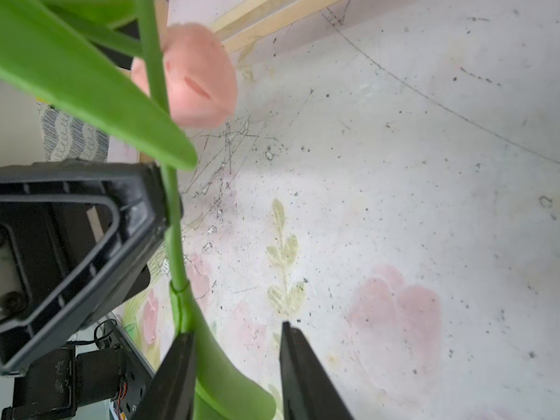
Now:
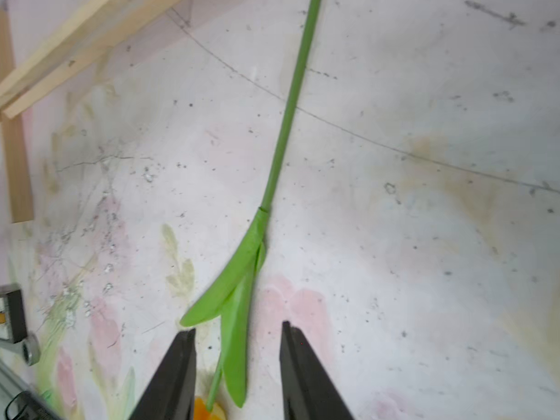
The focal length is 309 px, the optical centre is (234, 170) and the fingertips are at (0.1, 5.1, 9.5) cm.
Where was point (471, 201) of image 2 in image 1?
out of view
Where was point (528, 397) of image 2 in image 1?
out of view
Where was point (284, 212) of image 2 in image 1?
[410, 207]
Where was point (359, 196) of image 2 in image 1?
[503, 204]
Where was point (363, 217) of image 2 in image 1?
[504, 226]
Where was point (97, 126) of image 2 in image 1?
[229, 104]
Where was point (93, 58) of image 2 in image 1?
[240, 45]
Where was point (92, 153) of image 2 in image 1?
[219, 127]
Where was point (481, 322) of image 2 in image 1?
out of view
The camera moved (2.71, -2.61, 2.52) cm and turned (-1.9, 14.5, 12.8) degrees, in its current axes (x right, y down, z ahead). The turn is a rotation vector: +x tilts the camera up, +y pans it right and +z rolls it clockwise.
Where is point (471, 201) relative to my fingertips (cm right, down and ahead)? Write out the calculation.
Same point in image 1: out of view, so can't triangulate
Estimated depth ≈ 12.2 cm
Right of the camera = (x − centre x) × depth ÷ focal length = (471 − 234) × 12.2 ÷ 309 = 9.4 cm
Down from the camera = (y − centre y) × depth ÷ focal length = (201 − 170) × 12.2 ÷ 309 = 1.2 cm
Offset = (right, down, depth) − fingertips = (9.4, 1.2, 12.2) − (0.1, 5.1, 9.5) = (9.3, -3.9, 2.7) cm
Between the fingers? no
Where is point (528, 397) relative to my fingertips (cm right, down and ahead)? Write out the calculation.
Same point in image 1: out of view, so can't triangulate
Estimated depth ≈ 11.5 cm
Right of the camera ≈ 11.0 cm
Down from the camera ≈ 7.9 cm
Offset = (right, down, depth) − fingertips = (11.0, 7.9, 11.5) − (0.1, 5.1, 9.5) = (10.9, 2.8, 2.0) cm
Between the fingers? no
